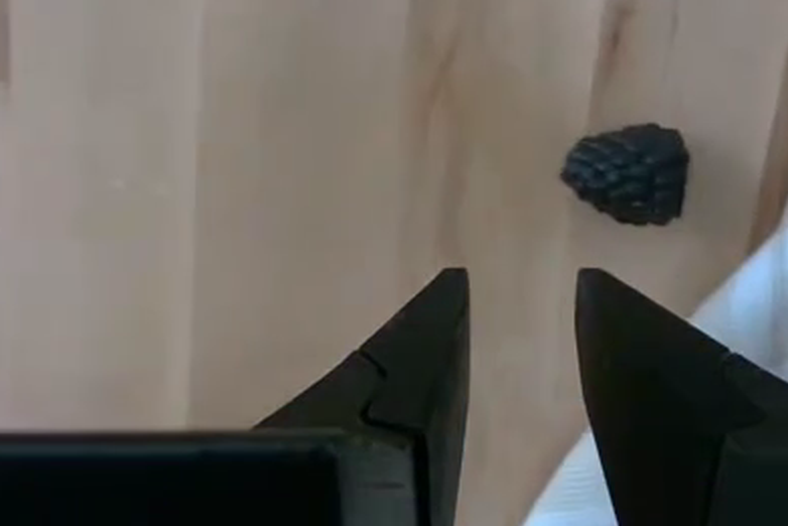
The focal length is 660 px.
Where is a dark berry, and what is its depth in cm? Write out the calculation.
Pixel: (629, 172)
Endpoints: (561, 174), (686, 174)
Size in the image = 686 − 561 = 125 px
Actual size ≈ 2.8 cm
Depth = focal length × actual size / size in the image = 660 × 2.8 / 125 = 14.8 cm
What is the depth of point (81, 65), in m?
0.15
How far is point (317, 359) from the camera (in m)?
0.17
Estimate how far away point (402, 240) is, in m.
0.16
